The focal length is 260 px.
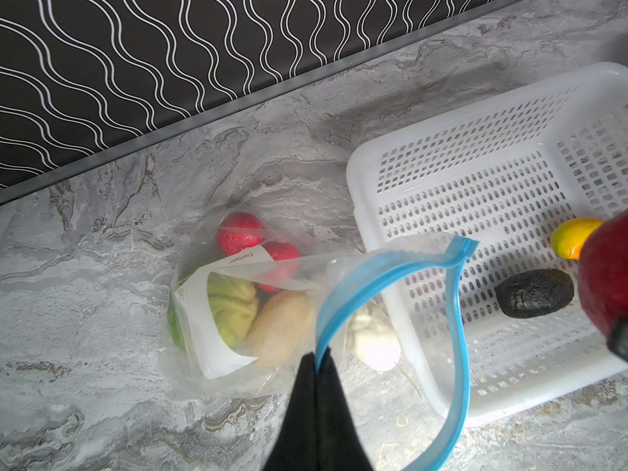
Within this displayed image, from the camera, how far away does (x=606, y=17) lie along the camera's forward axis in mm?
411

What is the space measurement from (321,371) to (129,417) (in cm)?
38.1

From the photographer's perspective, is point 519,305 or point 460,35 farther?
point 460,35

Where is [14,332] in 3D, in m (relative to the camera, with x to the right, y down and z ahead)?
(-0.394, 0.119, 0.365)

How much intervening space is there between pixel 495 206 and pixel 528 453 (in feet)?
0.913

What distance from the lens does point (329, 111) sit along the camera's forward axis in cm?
40.3

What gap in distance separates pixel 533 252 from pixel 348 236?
249 mm

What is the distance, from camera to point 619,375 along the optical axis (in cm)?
32.4

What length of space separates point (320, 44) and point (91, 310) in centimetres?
49.2

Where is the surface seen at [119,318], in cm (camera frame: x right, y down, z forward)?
(-25.7, 10.2, 36.2)

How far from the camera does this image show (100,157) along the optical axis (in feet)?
1.407

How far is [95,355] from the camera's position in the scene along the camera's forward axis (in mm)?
355

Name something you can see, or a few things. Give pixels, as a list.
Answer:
- zipper (377, 267)
- bag (211, 338)

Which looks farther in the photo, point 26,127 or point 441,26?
point 441,26

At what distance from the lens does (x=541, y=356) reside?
28.3 centimetres

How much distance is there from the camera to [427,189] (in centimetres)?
36.7

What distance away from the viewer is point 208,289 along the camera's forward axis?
28.2cm

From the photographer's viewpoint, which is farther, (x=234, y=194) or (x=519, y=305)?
(x=234, y=194)
